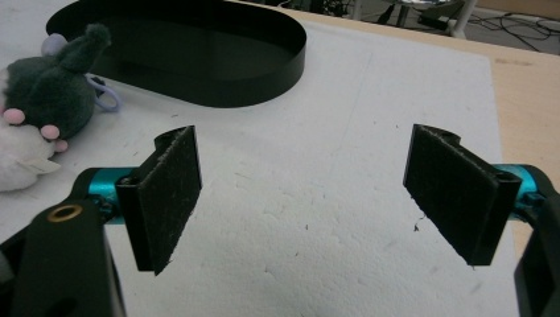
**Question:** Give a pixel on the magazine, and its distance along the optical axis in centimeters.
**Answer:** Not in this picture

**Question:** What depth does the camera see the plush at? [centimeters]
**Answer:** 19.5cm

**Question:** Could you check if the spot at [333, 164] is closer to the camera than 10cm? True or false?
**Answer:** False

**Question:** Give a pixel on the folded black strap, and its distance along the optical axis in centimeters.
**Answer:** Not in the image

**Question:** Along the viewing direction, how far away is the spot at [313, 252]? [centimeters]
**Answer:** 17.3cm

